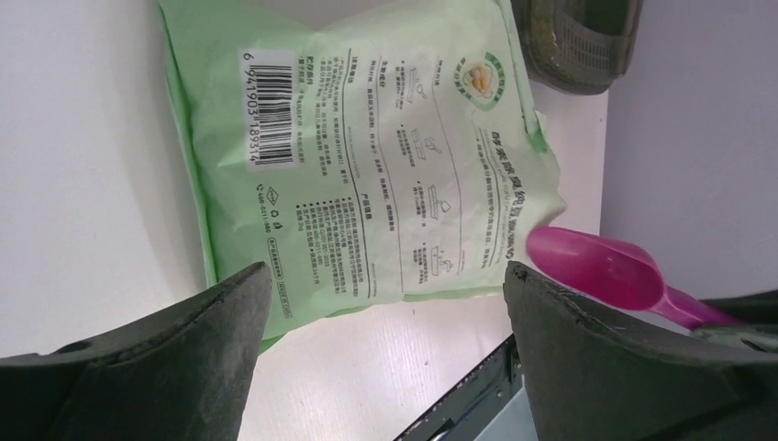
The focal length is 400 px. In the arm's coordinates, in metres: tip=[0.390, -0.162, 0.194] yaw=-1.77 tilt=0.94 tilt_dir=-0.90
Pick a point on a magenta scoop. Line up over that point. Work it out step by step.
Magenta scoop: at (595, 264)
Spot straight below the gripper: (246, 216)
Error right in the picture: about 0.266 m
Error up in the picture: about -0.065 m
Picture right, in the arm's axes = (cos(yaw), sin(yaw)) = (cos(-1.77), sin(-1.77)) = (-0.198, -0.980)
Picture up, in the arm's axes = (-sin(yaw), cos(yaw)) = (0.980, -0.198)
Move = error right * picture right + error up * picture up = 0.266 * (-0.198, -0.980) + (-0.065) * (0.980, -0.198) = (-0.116, -0.248) m
Target = tip + move = (0.390, -0.162) + (-0.116, -0.248) = (0.274, -0.410) m
Distance to move = sqrt((-0.116)^2 + (-0.248)^2) = 0.274 m
Lined up before moving (within 0.02 m)? 0.274 >= 0.02, so no
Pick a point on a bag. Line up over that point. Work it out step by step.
Bag: at (371, 161)
Spot straight below the gripper: (246, 216)
Error right in the picture: about 0.084 m
Error up in the picture: about 0.031 m
Picture right, in the arm's axes = (cos(yaw), sin(yaw)) = (cos(-1.77), sin(-1.77)) = (-0.198, -0.980)
Picture up, in the arm's axes = (-sin(yaw), cos(yaw)) = (0.980, -0.198)
Move = error right * picture right + error up * picture up = 0.084 * (-0.198, -0.980) + 0.031 * (0.980, -0.198) = (0.014, -0.088) m
Target = tip + move = (0.390, -0.162) + (0.014, -0.088) = (0.404, -0.250) m
Distance to move = sqrt(0.014^2 + (-0.088)^2) = 0.089 m
Lined up before moving (within 0.02 m)? 0.089 >= 0.02, so no
